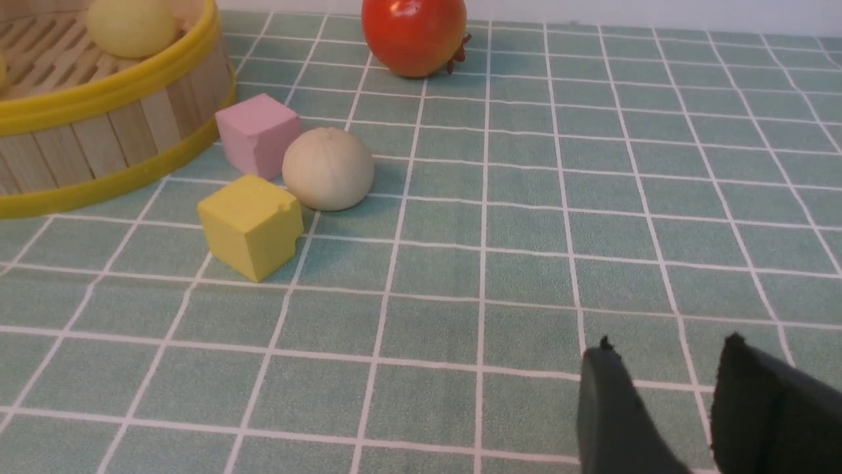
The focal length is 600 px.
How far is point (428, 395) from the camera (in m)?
0.26
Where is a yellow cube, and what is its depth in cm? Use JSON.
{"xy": [250, 212], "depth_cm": 29.4}
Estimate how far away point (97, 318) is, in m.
0.29
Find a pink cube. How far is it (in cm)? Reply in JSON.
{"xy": [258, 124], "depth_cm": 35.2}
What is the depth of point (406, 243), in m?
0.33
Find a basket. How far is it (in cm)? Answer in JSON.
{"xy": [106, 117], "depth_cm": 32.8}
